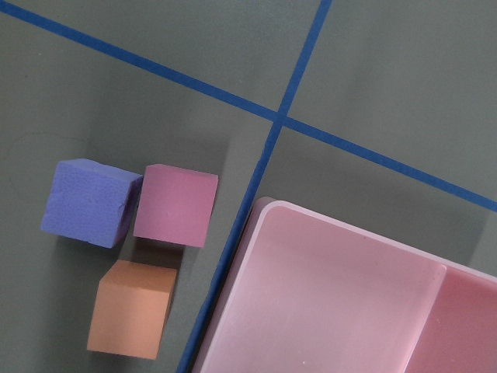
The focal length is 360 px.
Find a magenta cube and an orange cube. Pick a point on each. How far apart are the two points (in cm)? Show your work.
Magenta cube: at (176, 200), depth: about 29.6 cm
Orange cube: at (135, 291), depth: about 30.1 cm
Difference across the image: about 8.5 cm
Depth difference = 30.1 - 29.6 = 0.5 cm
Total distance = sqrt(difference across the image^2 + depth difference^2) = sqrt(8.5^2 + 0.5^2) = 8.5 cm
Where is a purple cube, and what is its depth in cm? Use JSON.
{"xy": [94, 196], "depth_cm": 29.0}
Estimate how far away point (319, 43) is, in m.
0.35
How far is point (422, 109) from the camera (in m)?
0.37
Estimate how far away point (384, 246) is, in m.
0.38
